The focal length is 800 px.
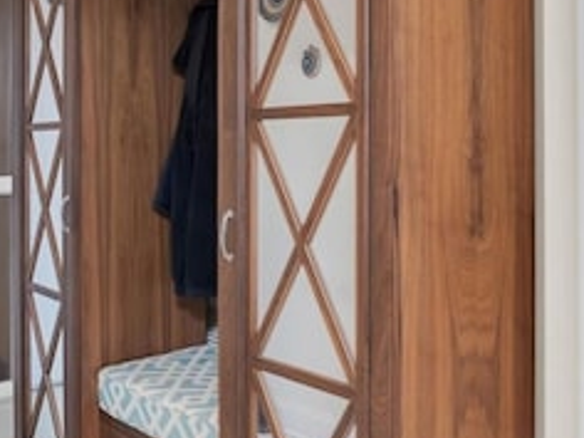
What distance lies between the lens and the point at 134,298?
2766 millimetres

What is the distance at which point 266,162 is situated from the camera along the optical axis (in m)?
1.81

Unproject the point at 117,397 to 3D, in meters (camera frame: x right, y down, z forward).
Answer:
(-0.52, 0.53, 2.56)

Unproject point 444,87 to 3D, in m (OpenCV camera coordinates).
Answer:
(0.31, -0.27, 1.59)

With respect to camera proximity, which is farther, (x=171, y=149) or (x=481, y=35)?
(x=171, y=149)

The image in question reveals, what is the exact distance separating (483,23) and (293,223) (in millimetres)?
599

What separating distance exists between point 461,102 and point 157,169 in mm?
1404

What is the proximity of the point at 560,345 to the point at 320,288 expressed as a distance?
2.04 ft

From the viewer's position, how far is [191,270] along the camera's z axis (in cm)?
267

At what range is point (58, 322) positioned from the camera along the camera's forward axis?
280cm

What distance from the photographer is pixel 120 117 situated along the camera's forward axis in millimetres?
2662

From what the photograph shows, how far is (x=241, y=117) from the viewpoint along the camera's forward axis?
1.85 meters

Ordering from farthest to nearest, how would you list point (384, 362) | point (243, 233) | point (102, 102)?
1. point (102, 102)
2. point (243, 233)
3. point (384, 362)

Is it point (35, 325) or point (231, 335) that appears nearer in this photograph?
point (231, 335)

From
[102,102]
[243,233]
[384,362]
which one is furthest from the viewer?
[102,102]

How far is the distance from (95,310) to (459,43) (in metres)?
1.58

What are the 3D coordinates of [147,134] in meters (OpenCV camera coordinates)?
(-0.48, -0.29, 2.73)

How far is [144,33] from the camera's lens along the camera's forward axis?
2.69 metres

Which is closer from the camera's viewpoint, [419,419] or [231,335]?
[419,419]

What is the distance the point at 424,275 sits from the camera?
1.58m

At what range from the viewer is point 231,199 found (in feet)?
6.20

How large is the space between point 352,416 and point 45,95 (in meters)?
1.70

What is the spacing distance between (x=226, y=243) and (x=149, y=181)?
2.98 ft
